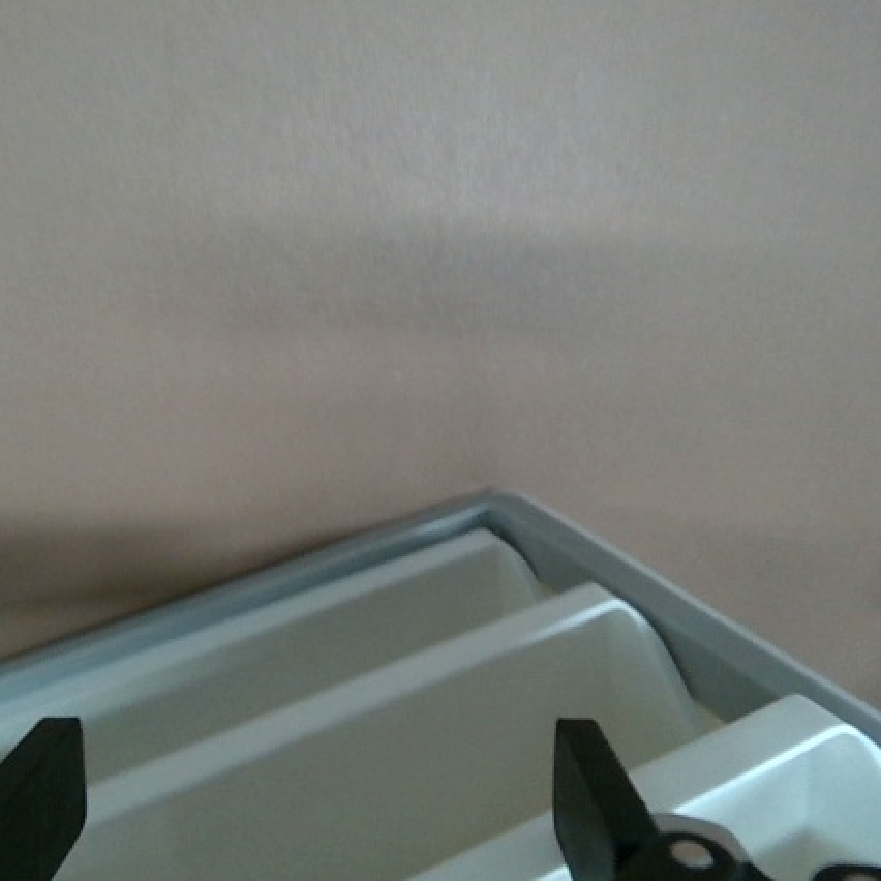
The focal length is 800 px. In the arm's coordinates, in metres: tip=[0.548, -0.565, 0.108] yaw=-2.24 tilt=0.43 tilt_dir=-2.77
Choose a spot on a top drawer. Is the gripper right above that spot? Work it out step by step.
Top drawer: pixel (385, 681)
Where the gripper would land: (210, 558)
Gap right in the image ≈ 0.027 m
Gap up in the image ≈ -0.005 m
Image right, in the arm's axes = (cos(yaw), sin(yaw)) = (cos(-2.24), sin(-2.24)) = (-0.620, -0.784)
Image up, in the arm's axes = (-sin(yaw), cos(yaw)) = (0.784, -0.620)
Move = gap right × image right + gap up × image up = 0.027 × (-0.620, -0.784) + (-0.005) × (0.784, -0.620) = (-0.021, -0.018) m
New position = tip + move = (0.548, -0.565) + (-0.021, -0.018) = (0.527, -0.583) m
Length of the move = √((-0.021)² + (-0.018)²) = 0.028 m
Lined up (within 0.02 m)? 0.028 ≥ 0.02, so no
